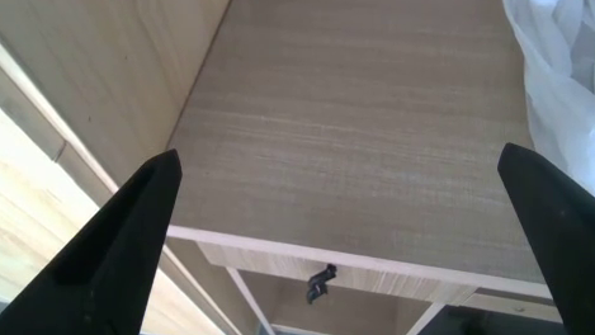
**What distance separates the spot at (4, 278) from the spot at (269, 5) in inches? Just the number.**
22

**Identify the one closer to the camera: the spot at (317, 140) or the spot at (159, 171).**
spot at (159, 171)

**Please tell me whether the spot at (4, 278) or the spot at (227, 4) is farther from the camera.**
spot at (4, 278)

**What's the camera depth reading for the spot at (442, 201) in inches? Just the number.**
14

